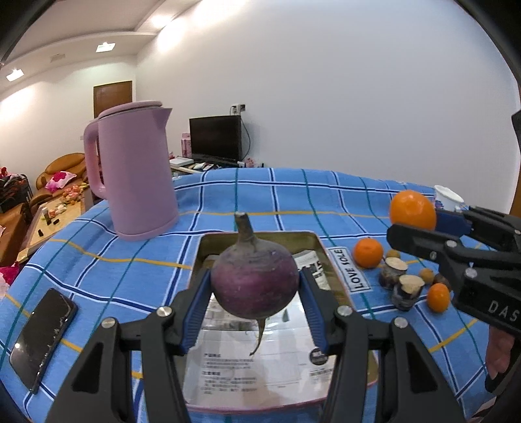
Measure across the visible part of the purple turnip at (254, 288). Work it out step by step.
Actual size ~ 4.5 cm
Endpoints: (215, 262), (283, 308)
Apparent size = sqrt((283 - 215)**2 + (308 - 262)**2) = 82 px
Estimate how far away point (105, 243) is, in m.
0.286
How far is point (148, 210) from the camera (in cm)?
30.1
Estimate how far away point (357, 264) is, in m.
0.261
